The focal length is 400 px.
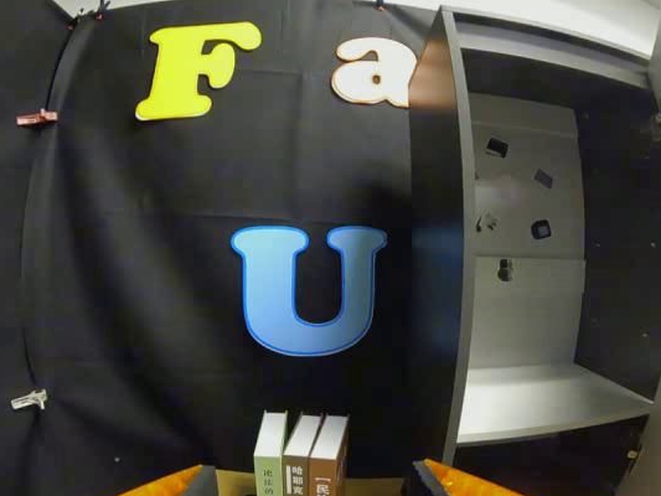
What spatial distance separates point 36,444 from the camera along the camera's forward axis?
24.23 inches

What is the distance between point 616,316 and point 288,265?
682mm

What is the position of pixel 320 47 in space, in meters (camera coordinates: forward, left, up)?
(0.870, 0.017, 0.567)

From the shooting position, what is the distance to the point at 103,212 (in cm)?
76.2

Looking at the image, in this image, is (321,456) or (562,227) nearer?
(321,456)

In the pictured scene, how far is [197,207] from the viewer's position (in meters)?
0.818

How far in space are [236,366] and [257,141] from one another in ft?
1.859

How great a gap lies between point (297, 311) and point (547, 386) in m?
0.537

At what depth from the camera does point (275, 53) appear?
2.807 ft

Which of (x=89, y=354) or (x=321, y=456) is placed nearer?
(x=321, y=456)

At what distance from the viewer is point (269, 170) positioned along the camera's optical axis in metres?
0.844

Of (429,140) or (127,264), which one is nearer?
(429,140)

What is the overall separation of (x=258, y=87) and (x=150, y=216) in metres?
0.417

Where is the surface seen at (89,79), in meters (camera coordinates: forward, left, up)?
(0.776, 0.589, 0.497)

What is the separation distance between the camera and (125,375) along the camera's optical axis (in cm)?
76.8

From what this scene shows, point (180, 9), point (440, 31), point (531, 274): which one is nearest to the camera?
point (440, 31)

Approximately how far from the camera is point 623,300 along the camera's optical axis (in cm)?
57.5

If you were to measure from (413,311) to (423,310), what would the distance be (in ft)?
0.262

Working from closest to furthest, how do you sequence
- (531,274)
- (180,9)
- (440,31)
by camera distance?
(440,31), (531,274), (180,9)

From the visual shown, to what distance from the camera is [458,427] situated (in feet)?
1.367

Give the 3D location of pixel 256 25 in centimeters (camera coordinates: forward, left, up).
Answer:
(85.3, 17.8, 65.2)

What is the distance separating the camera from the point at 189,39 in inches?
32.49

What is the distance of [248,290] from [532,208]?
63.2cm
